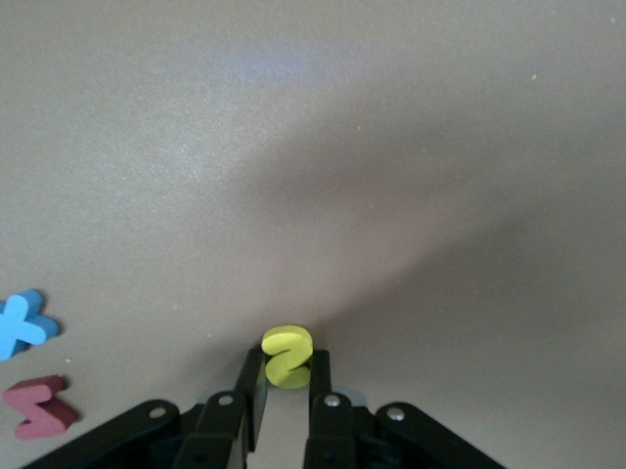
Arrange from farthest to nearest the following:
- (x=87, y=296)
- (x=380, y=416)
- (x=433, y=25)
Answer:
1. (x=87, y=296)
2. (x=433, y=25)
3. (x=380, y=416)

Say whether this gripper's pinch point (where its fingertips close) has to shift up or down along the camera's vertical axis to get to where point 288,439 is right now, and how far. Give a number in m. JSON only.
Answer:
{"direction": "down", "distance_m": 0.031}

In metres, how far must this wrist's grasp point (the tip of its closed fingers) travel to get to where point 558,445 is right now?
0.122

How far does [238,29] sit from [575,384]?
198mm

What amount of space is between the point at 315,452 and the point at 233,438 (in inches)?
0.88

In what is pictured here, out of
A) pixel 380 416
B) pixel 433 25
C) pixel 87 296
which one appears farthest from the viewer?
pixel 87 296

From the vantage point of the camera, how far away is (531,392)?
161mm

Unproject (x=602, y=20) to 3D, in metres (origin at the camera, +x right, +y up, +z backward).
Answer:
(0.102, 0.077, -0.134)

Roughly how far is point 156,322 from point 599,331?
18.4cm

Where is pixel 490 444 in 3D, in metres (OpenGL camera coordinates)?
(0.078, -0.092, -0.166)

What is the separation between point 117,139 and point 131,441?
10.5 cm

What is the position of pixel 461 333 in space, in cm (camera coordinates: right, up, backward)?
(6.1, -4.1, -15.7)

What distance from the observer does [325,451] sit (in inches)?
3.51

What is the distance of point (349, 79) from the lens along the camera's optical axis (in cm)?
13.9

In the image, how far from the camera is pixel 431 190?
14.6 centimetres

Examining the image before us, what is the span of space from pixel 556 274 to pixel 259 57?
0.470ft

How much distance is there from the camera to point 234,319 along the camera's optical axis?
0.157 meters

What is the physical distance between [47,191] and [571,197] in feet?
0.674

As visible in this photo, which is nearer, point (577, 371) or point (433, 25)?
point (433, 25)

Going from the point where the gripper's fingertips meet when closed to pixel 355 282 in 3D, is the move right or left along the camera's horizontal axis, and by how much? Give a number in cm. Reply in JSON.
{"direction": "right", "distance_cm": 2.7}

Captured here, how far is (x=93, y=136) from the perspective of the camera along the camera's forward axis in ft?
0.472

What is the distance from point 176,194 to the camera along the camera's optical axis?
148 millimetres

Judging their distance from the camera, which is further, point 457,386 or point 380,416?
point 457,386

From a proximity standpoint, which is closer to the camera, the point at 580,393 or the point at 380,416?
the point at 380,416

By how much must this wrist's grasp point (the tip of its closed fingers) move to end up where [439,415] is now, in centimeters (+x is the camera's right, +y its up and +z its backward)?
(6.5, -1.9, 0.0)

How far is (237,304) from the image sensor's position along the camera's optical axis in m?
0.156

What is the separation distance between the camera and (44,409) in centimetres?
15.8
